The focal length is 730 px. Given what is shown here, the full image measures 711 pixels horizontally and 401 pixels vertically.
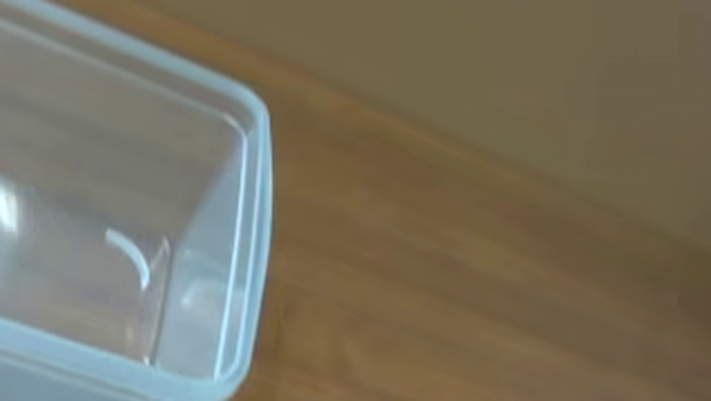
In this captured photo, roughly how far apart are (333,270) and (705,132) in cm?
42.3

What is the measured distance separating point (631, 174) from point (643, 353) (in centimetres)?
21.9

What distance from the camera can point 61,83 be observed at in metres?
0.32

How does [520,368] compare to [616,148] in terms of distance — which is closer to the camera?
[520,368]

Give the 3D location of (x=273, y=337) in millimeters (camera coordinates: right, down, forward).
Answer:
(-43, 70, 369)

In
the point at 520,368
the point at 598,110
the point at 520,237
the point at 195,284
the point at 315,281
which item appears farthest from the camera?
the point at 598,110

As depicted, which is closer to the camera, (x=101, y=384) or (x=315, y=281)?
(x=101, y=384)

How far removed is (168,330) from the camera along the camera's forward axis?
318 millimetres

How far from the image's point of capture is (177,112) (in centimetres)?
33.3

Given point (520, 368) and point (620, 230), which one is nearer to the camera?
point (520, 368)

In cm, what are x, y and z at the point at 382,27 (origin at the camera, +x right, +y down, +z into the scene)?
(2.0, -14.5, 61.9)

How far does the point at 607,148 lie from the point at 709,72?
0.330ft

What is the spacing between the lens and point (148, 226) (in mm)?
379

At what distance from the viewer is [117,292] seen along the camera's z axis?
33.7 cm

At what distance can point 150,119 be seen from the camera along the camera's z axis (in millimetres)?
334

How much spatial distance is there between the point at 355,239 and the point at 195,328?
0.709 feet

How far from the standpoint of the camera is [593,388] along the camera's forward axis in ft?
1.58

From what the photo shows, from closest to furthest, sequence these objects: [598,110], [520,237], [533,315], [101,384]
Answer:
[101,384]
[533,315]
[520,237]
[598,110]

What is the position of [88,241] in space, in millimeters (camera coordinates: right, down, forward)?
(-136, 21, 353)

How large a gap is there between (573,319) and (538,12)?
25.2cm

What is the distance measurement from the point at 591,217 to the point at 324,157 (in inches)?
11.41

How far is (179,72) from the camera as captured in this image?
0.32 meters

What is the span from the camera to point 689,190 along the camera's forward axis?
0.73 metres
